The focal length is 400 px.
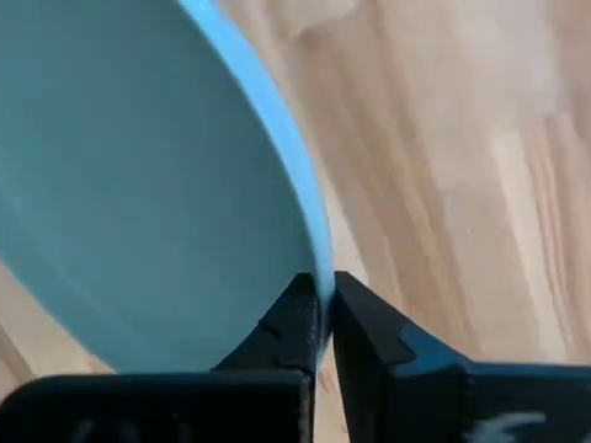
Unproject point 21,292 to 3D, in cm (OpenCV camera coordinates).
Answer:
(-16.5, 4.3, 23.5)

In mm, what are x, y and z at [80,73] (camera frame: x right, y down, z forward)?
(-65, -45, 118)

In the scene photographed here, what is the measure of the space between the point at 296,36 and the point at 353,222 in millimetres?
103

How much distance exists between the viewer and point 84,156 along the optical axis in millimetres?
137

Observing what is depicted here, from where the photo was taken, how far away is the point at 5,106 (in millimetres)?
136

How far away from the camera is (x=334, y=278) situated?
97mm

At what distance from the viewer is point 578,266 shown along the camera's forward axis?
0.792 ft

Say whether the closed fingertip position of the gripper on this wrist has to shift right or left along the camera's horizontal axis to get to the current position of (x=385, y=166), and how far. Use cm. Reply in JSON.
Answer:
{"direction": "right", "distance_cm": 4.2}

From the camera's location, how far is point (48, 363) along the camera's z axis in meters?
0.249

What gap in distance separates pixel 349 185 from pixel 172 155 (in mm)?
124

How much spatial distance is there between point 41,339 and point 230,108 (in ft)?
0.742

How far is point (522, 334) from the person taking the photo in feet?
0.829

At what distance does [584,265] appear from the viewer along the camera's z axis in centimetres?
24.1

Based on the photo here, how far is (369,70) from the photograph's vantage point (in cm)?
20.8

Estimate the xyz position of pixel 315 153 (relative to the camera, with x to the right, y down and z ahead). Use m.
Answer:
(0.011, -0.037, 0.219)

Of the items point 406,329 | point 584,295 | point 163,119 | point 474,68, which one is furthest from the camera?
point 584,295

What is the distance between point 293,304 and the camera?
0.083 meters

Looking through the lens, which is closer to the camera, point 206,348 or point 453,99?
point 206,348

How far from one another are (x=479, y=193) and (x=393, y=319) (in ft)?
0.579

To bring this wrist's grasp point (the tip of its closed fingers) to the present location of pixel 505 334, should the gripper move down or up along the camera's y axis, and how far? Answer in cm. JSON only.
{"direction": "down", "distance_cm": 5.2}

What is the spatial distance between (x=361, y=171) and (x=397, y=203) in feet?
0.091

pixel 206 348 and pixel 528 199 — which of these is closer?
pixel 206 348

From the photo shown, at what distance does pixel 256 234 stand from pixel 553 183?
0.631ft

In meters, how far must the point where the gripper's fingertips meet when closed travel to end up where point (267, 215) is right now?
0.026

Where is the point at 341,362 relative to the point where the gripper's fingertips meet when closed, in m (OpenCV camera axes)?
(0.002, 0.012, -0.022)

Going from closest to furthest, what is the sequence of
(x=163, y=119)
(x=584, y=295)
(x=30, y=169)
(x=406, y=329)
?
1. (x=406, y=329)
2. (x=163, y=119)
3. (x=30, y=169)
4. (x=584, y=295)

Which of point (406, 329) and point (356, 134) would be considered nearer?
point (406, 329)
